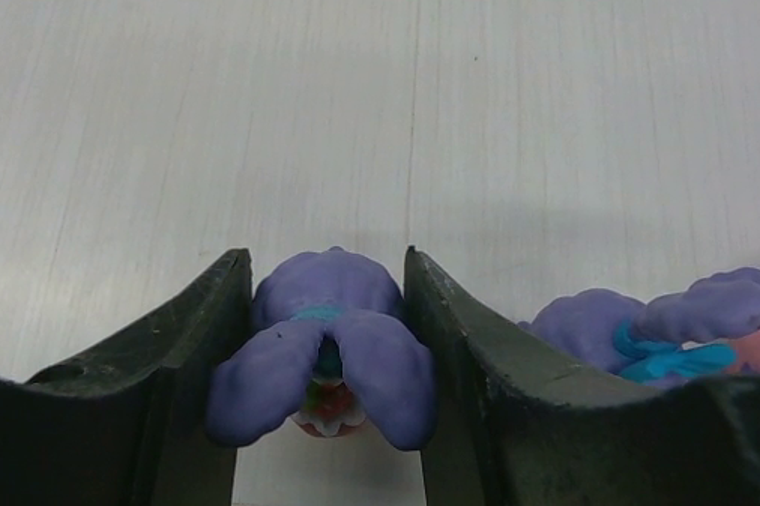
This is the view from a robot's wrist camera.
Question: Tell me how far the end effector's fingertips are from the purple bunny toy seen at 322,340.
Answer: roughly 50 mm

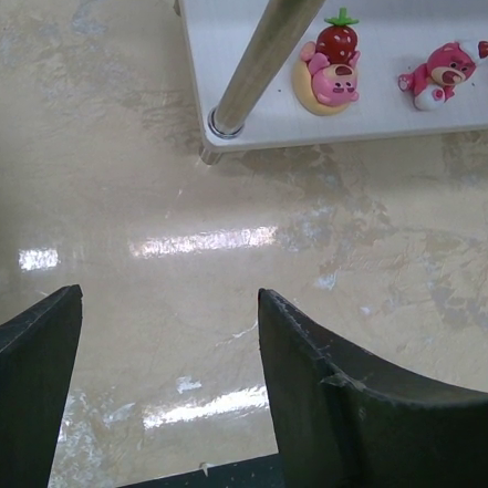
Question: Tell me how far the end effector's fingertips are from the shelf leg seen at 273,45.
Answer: roughly 164 mm

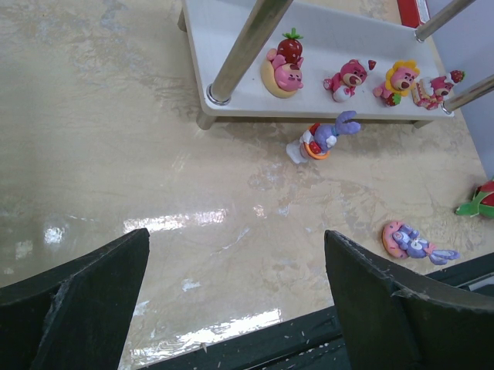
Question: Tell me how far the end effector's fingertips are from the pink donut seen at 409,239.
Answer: roughly 414 mm

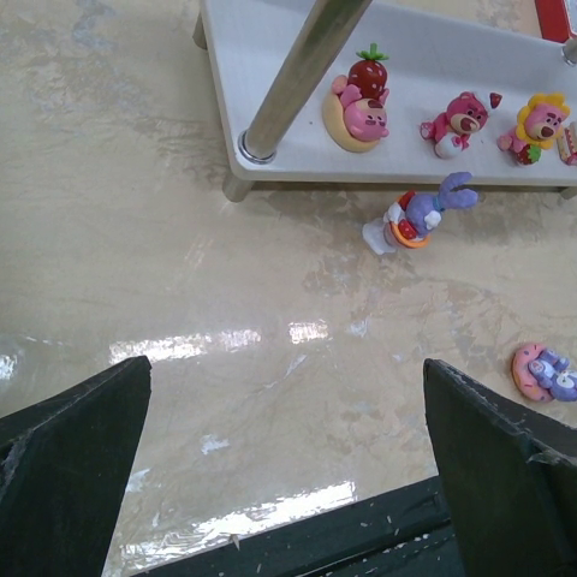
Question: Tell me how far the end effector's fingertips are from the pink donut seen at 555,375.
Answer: roughly 411 mm

